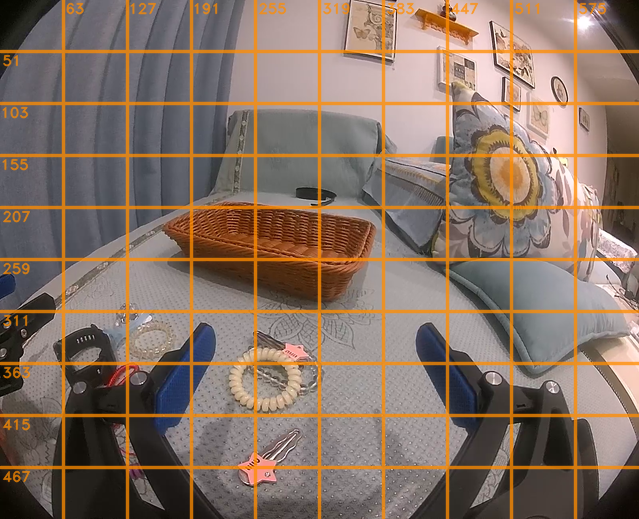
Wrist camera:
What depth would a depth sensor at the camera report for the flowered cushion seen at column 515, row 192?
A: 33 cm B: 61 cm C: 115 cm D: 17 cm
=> A
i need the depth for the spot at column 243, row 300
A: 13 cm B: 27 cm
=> B
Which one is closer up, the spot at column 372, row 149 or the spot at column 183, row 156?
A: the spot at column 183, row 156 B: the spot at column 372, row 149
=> A
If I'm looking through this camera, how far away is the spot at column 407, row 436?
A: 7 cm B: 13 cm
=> B
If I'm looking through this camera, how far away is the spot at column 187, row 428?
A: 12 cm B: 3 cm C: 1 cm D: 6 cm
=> A
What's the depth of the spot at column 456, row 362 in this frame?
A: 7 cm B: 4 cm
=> A
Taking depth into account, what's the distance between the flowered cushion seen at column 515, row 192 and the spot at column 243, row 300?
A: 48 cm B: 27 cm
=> A
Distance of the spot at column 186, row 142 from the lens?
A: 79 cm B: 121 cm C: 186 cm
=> A
